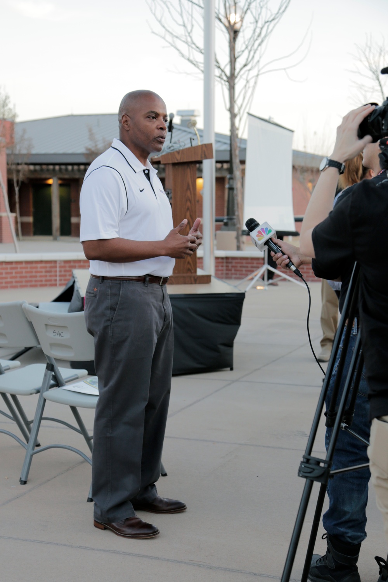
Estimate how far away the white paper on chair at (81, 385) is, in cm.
374.4
